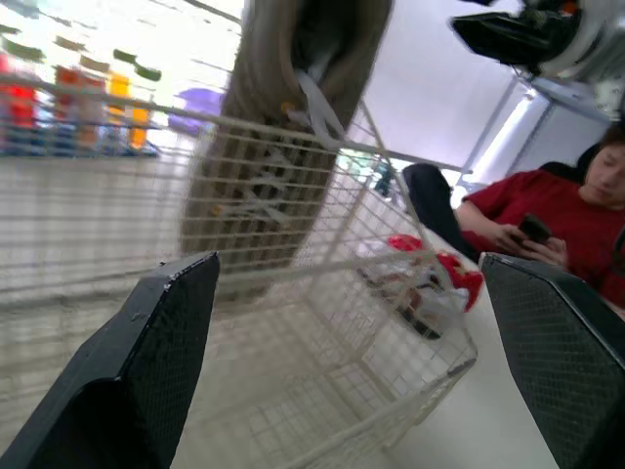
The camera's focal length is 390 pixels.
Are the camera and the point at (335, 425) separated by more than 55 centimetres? no
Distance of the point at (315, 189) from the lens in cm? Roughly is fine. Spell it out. twenty-seven centimetres
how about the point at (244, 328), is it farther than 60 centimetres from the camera no
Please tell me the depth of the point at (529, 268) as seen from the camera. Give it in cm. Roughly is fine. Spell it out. eight centimetres
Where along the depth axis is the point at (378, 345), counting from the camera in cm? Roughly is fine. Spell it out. forty-one centimetres
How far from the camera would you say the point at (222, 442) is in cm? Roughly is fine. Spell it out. twenty-five centimetres
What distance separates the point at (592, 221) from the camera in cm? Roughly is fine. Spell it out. one hundred three centimetres
